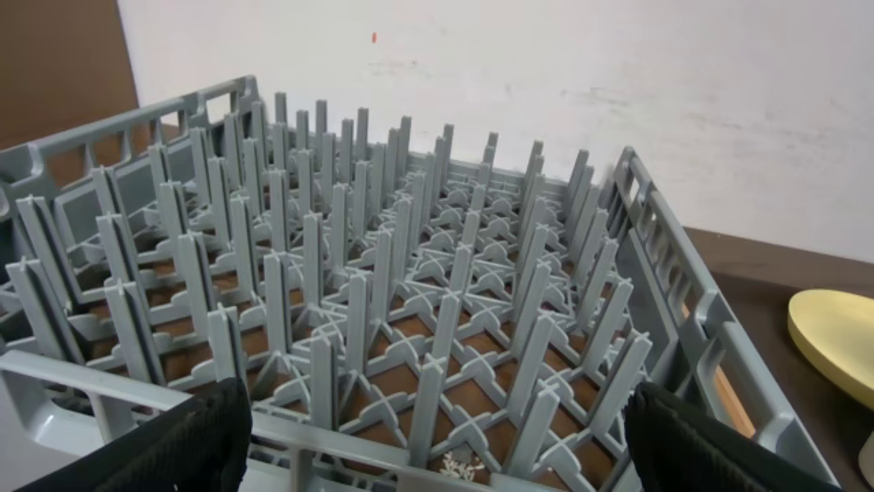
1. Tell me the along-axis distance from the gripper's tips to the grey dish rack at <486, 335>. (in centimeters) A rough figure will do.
22 cm
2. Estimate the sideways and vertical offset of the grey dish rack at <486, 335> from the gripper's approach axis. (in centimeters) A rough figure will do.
Right 4 cm, down 15 cm
